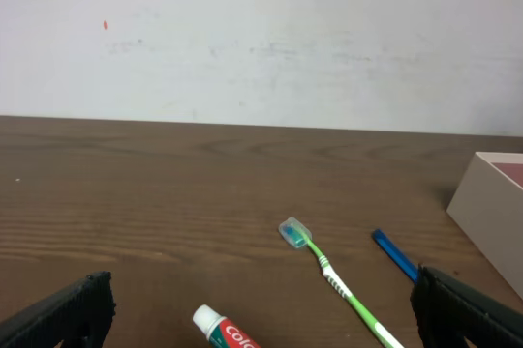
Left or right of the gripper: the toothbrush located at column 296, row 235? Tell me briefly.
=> It's right for the toothbrush located at column 296, row 235.
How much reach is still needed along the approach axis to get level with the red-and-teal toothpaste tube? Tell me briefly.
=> Close to 86mm.
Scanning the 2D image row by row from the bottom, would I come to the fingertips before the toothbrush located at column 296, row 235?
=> Yes.
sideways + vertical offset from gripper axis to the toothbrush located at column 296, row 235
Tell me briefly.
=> Move 44mm right and 140mm down.
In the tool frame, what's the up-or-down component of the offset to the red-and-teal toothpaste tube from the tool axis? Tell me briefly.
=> I'd say 136mm down.
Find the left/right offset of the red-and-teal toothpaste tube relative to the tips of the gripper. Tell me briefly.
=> About 27mm left.
